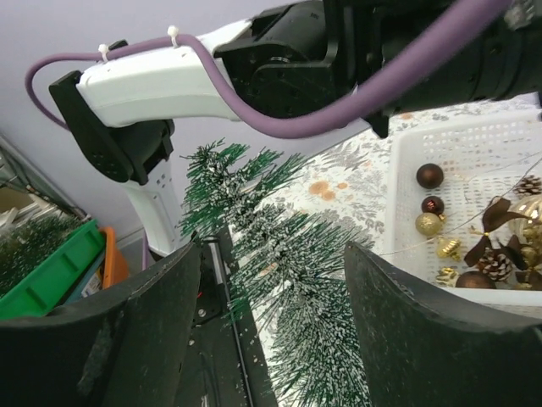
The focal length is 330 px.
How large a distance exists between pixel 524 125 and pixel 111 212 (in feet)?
3.004

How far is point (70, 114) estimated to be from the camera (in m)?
0.330

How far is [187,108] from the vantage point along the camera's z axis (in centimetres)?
27.6

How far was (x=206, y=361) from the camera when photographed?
544 mm

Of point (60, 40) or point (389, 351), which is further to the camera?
point (60, 40)

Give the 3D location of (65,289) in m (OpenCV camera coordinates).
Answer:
(-0.345, 0.136, 0.543)

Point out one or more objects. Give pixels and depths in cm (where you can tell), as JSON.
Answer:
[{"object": "basket", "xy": [473, 135], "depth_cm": 57.2}, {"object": "fine string", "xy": [467, 222]}, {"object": "pinecone", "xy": [529, 185], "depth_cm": 50.7}]

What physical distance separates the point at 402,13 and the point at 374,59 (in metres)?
0.026

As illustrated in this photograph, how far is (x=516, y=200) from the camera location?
1.772ft

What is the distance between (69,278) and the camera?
1.854ft

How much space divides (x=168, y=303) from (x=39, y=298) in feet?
1.651

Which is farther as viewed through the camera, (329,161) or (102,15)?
(329,161)

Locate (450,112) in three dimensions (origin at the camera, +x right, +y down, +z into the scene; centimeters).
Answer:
(41.5, -22.3, 77.6)

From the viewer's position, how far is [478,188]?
22.96 inches

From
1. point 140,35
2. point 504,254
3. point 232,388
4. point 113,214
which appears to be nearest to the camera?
point 504,254

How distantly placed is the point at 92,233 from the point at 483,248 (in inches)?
28.03

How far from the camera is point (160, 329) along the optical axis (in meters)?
0.097

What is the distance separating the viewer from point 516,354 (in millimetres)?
47
